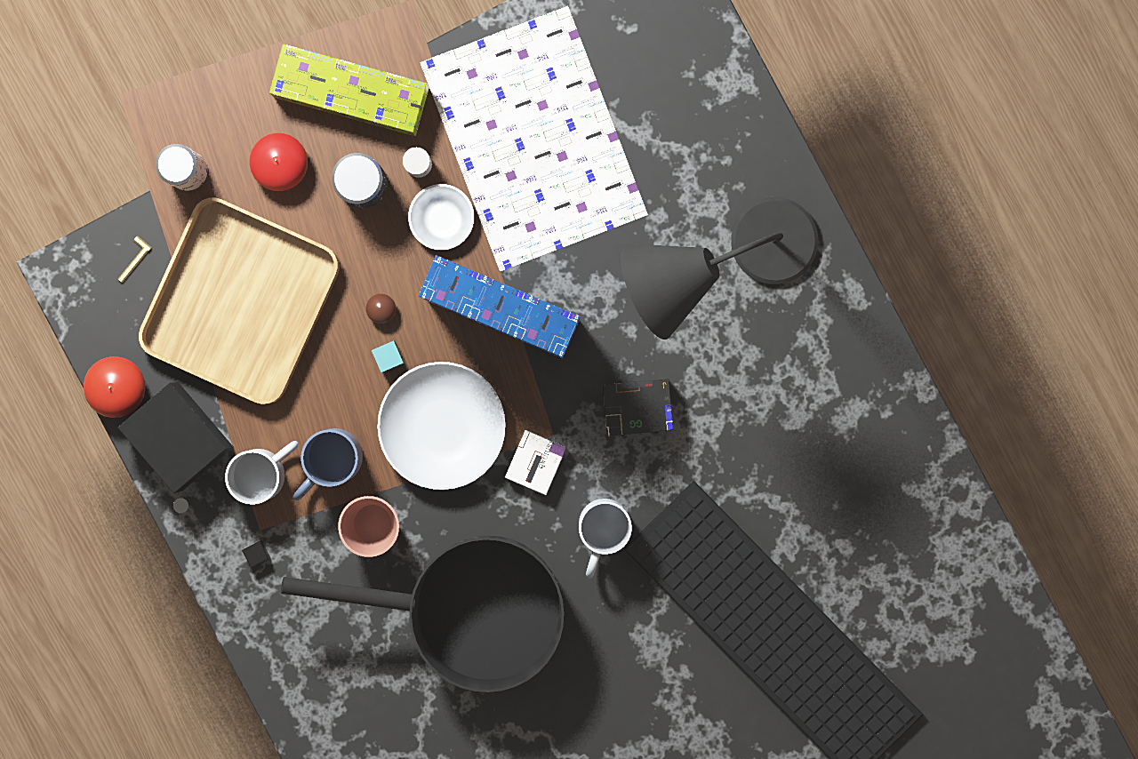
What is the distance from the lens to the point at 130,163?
16.389ft

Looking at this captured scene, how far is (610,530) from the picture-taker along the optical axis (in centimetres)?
435.2

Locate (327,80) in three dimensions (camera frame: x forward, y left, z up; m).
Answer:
(4.285, 0.315, 0.390)

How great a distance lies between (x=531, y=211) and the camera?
14.287ft

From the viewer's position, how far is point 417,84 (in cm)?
428.5

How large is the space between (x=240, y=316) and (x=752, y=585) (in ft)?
2.51

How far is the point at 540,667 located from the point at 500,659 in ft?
0.41

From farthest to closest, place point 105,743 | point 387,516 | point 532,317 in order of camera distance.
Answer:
1. point 105,743
2. point 387,516
3. point 532,317

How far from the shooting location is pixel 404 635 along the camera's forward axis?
4356 mm

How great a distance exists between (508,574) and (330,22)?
3.498 feet

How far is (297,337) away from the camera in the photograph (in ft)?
14.28

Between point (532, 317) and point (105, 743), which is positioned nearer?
point (532, 317)

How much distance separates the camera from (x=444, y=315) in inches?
171.46

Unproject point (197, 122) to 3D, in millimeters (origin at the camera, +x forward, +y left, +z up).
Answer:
(4355, 492, 341)

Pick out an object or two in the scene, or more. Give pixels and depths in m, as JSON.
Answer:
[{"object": "keyboard", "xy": [772, 629], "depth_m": 4.342}, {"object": "can", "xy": [359, 180], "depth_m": 4.233}]

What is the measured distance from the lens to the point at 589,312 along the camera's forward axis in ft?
14.29

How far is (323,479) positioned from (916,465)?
2.578 feet

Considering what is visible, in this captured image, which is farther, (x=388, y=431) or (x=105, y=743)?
(x=105, y=743)
